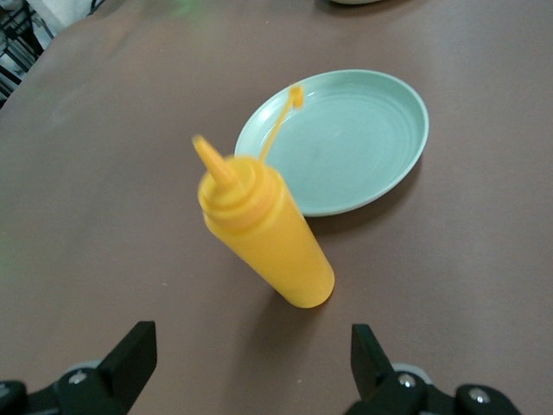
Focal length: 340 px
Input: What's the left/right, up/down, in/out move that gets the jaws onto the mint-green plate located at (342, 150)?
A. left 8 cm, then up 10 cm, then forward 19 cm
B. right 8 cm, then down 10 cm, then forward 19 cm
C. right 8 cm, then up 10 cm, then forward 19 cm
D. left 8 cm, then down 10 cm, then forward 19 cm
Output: C
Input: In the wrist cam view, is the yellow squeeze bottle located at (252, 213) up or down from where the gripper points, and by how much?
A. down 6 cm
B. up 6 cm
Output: B
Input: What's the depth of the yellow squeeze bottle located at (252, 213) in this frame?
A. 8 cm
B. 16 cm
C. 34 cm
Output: B
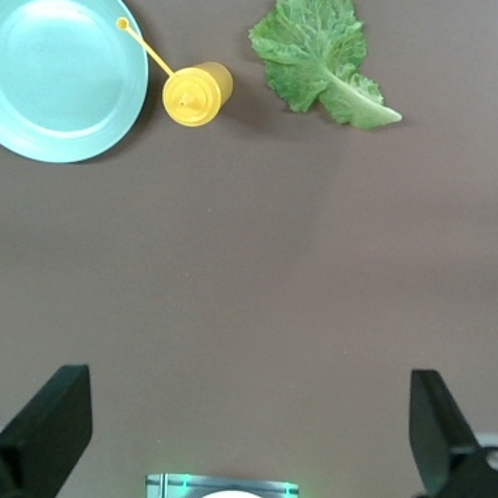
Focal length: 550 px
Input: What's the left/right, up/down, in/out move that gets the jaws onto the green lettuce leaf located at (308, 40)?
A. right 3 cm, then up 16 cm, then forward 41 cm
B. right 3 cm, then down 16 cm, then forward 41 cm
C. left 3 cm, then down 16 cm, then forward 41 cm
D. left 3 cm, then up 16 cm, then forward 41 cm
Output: A
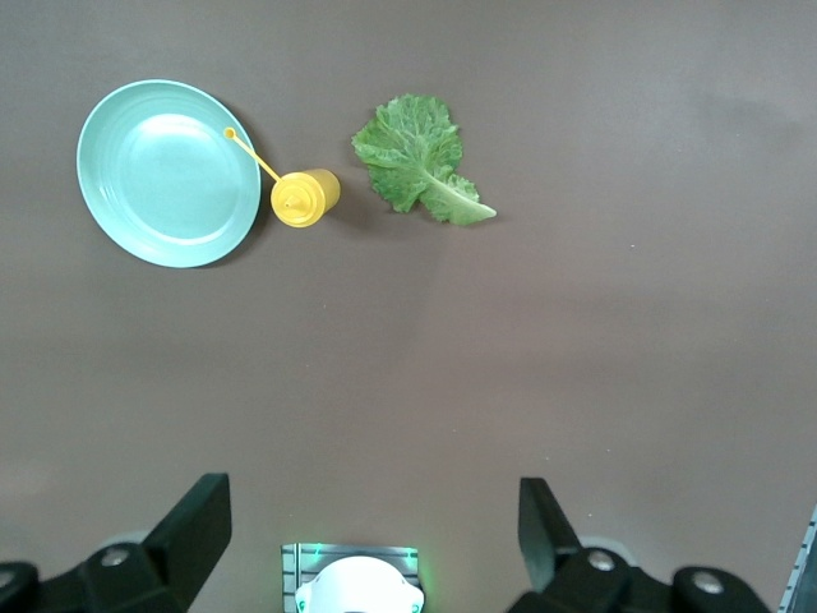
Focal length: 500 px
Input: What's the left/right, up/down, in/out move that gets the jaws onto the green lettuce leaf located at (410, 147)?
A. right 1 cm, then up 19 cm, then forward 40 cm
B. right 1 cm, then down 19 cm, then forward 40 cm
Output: A
